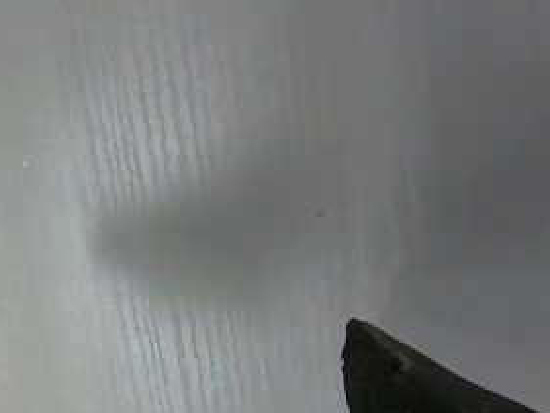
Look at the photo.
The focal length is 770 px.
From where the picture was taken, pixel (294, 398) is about 7 inches away.
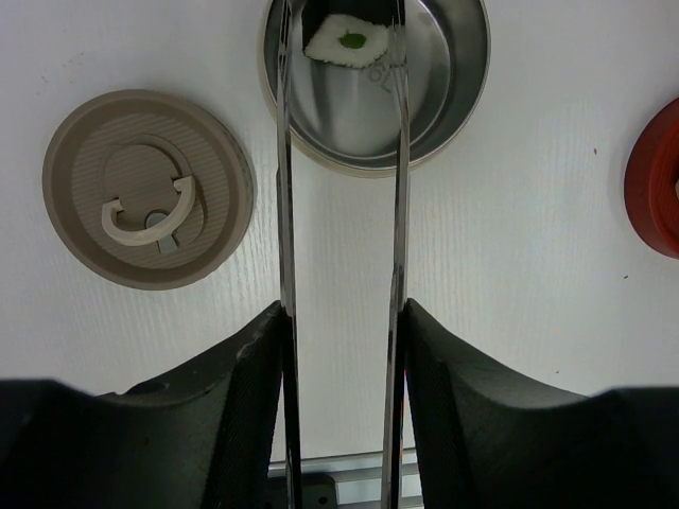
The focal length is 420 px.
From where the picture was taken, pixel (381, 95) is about 10 inches away.
